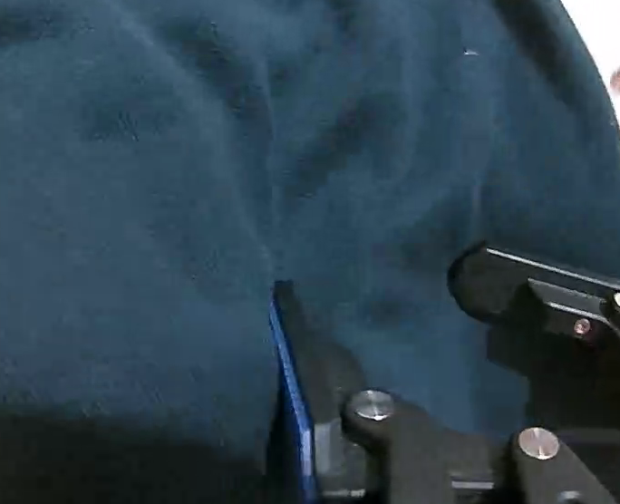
Q: Point (491, 262) is how far from the camera?
[a] 23 millimeters [b] 148 millimeters [c] 42 millimeters [d] 79 millimeters
A: [b]
Q: Answer this for the image: point (616, 79) closer to the camera than point (399, 418)?
[a] No [b] Yes
A: [a]
Q: What's the depth to point (530, 220)?
[a] 162 millimeters [b] 89 millimeters
A: [a]
Q: i need the depth for point (589, 333)
[a] 134 millimeters [b] 211 millimeters
A: [a]
Q: How far away from the viewer does point (364, 480) sit?
[a] 75 millimeters [b] 41 millimeters
A: [a]
Q: What distance separates point (421, 253) from the camera?
[a] 151 millimeters [b] 25 millimeters [c] 46 millimeters [d] 83 millimeters
A: [a]
